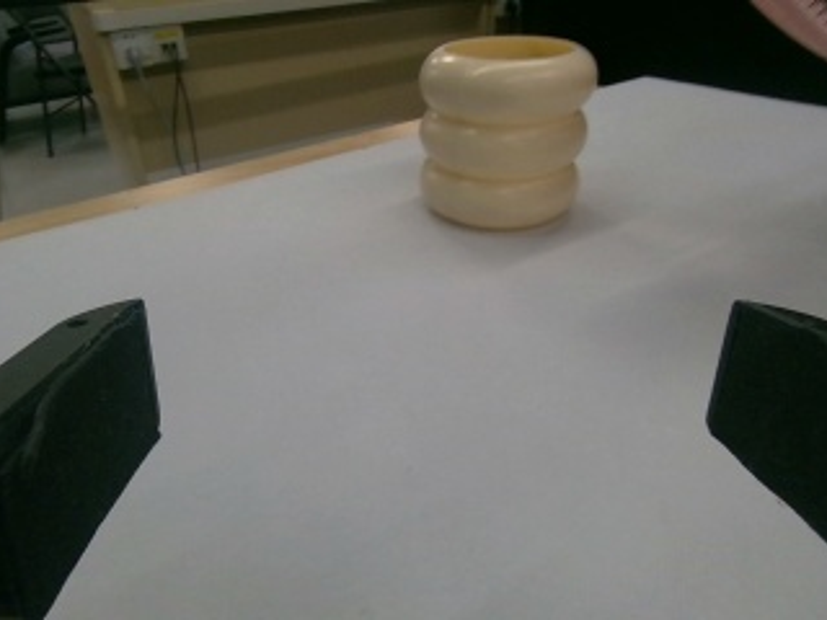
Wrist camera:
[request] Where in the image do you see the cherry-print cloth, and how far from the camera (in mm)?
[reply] not in view
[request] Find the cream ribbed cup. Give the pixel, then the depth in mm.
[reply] (x=510, y=133), 312 mm
